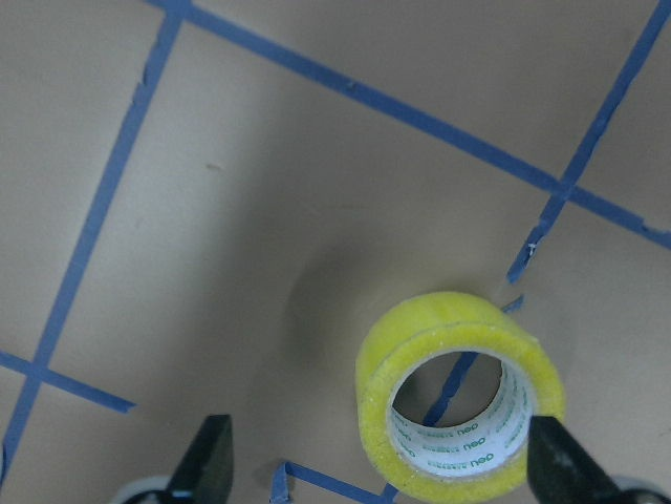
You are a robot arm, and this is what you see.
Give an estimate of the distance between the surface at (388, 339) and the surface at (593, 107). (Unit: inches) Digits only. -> 6.3
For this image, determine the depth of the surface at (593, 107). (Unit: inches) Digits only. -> 9.8
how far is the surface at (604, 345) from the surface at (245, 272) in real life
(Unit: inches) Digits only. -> 8.4
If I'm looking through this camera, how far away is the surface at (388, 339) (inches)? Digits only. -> 9.6
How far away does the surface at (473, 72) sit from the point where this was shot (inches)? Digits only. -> 9.7
